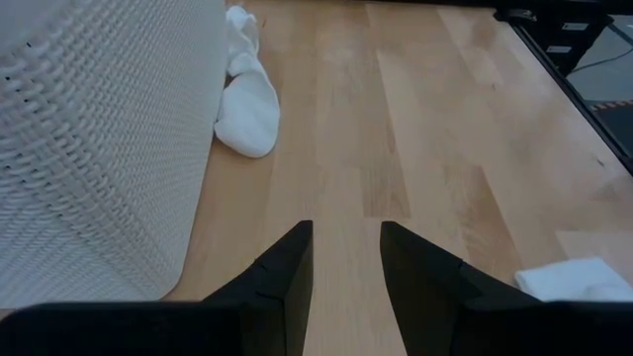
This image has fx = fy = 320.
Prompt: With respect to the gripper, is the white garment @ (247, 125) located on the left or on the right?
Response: left

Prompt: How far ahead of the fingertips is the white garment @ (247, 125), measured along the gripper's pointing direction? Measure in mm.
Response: 235 millimetres

